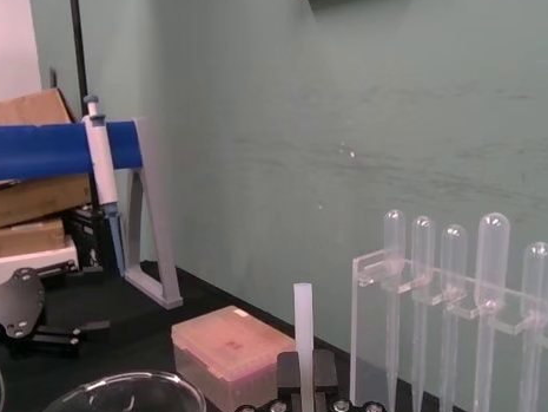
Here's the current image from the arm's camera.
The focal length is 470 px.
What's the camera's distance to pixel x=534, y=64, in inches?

22.8

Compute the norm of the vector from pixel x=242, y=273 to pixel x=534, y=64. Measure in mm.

816

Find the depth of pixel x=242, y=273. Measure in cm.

119.1

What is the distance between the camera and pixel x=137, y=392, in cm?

30.6

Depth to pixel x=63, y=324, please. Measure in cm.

64.2

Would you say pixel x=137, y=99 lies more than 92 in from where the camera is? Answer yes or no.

No.

